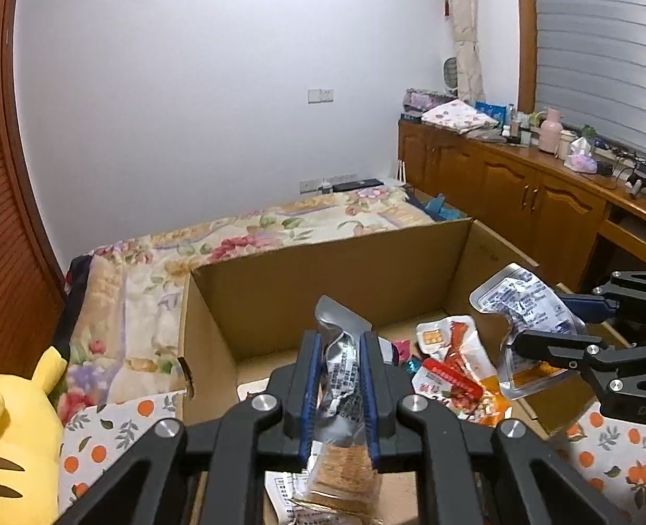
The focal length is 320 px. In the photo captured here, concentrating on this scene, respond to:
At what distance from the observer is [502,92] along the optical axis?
155.1cm

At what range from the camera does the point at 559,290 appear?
0.716 feet

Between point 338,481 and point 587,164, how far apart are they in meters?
1.52

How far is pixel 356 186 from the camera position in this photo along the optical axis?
6.968 ft

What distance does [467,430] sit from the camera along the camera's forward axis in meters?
0.07

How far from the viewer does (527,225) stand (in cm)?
129.5

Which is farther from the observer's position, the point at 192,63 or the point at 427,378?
the point at 192,63

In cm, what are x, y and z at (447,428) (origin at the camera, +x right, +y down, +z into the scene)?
(2.9, 4.0, 6.5)

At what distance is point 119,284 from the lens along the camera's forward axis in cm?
83.0

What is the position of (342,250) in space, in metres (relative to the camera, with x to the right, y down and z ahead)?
(0.019, -0.011, 0.303)

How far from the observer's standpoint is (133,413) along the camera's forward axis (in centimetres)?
26.5

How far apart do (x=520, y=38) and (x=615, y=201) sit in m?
1.16

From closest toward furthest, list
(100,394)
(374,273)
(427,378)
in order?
(427,378) < (374,273) < (100,394)

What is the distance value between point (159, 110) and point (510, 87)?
206.4 centimetres

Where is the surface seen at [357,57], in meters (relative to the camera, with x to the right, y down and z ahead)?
(0.202, -1.302, 1.723)

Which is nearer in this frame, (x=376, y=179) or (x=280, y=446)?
(x=280, y=446)

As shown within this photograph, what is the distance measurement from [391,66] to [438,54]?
42.8 cm

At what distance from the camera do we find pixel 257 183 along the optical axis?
195.4 cm

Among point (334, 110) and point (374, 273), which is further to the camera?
point (334, 110)

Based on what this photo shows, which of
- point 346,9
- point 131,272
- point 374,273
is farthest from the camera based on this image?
point 346,9

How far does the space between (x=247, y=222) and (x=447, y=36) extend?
6.441ft

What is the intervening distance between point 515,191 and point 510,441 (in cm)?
158.2

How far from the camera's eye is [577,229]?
1025mm
